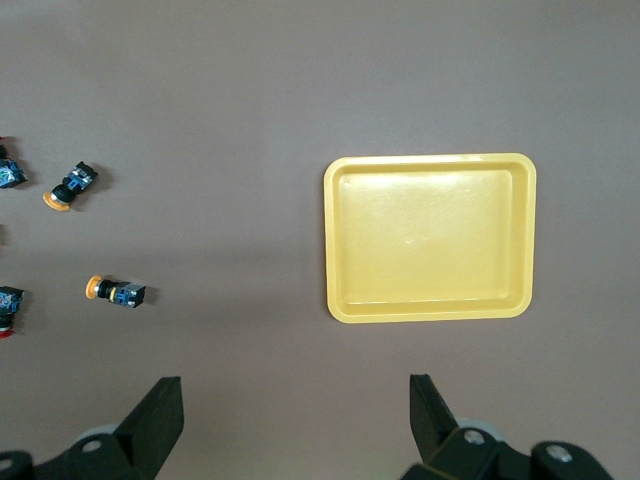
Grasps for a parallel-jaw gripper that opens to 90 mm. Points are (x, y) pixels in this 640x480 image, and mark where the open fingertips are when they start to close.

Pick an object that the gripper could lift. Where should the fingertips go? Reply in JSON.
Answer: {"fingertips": [[119, 311], [127, 268]]}

